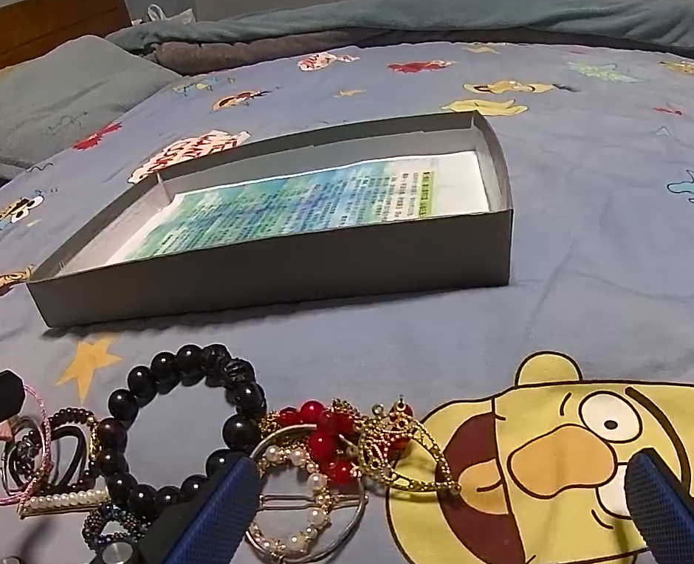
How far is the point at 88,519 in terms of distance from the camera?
15.5 centimetres

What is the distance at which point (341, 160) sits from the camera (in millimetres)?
363

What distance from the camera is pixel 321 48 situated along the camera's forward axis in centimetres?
115.4

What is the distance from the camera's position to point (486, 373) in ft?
0.505

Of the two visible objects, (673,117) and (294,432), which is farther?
(673,117)

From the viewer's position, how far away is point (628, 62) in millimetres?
725

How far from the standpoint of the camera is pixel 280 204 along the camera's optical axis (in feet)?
1.073

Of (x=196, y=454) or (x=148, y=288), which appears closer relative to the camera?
(x=196, y=454)

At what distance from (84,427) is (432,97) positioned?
528 mm

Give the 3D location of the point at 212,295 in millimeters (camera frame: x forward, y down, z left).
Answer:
(218, 6, 67)

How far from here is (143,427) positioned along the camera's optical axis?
182 millimetres

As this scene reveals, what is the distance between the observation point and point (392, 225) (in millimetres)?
181

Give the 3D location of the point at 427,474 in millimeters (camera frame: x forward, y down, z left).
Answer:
(132, 60, -24)

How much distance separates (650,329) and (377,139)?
0.850 feet

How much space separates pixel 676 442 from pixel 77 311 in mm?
305

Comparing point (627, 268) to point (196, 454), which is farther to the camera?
point (627, 268)

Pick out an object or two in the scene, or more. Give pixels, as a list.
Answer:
- pearl hoop (304, 520)

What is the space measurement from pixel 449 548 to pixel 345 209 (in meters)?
0.220
